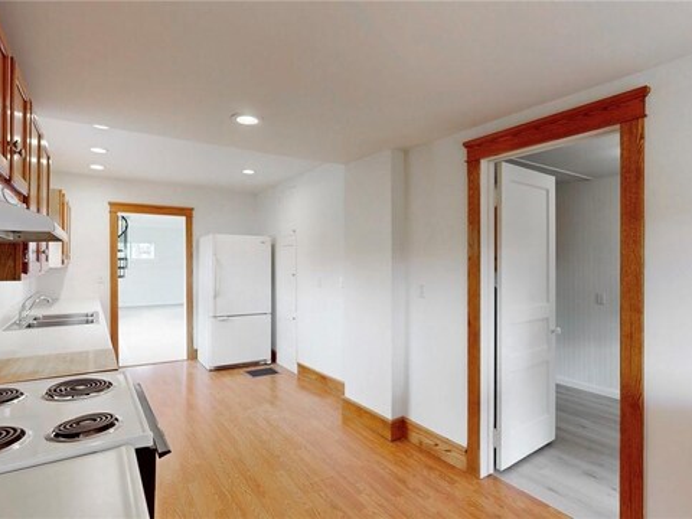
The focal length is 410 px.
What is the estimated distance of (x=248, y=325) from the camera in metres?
5.33

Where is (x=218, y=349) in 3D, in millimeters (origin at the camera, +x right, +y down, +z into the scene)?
(-1588, 1117, 5096)

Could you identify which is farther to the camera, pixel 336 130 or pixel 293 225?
pixel 293 225

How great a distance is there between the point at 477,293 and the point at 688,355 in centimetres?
105

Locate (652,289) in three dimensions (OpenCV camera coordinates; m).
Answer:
(1.36, 0.13, 1.88)

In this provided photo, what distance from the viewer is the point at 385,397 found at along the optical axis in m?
3.16

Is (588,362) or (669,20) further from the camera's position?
(588,362)

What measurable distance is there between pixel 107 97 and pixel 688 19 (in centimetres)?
249

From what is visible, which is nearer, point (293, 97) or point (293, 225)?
point (293, 97)

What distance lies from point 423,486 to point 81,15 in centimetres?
286

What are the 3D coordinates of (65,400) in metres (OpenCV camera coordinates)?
(-1.03, 0.51, 1.48)

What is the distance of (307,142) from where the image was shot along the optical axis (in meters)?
2.89

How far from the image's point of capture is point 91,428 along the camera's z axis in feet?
3.98

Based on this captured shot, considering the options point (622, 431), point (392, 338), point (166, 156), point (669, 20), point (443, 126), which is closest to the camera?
point (669, 20)

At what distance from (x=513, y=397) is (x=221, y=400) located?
2.69m

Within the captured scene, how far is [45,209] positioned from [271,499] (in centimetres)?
213

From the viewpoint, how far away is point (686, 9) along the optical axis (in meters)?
1.44

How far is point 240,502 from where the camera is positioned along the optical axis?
2.36m

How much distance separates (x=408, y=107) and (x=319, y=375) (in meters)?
3.20

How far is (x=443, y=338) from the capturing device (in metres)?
2.89

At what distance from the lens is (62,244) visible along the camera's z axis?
391cm

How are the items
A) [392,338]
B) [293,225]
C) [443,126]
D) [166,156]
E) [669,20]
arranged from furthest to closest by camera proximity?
[293,225]
[166,156]
[392,338]
[443,126]
[669,20]

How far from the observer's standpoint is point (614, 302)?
4.23 metres
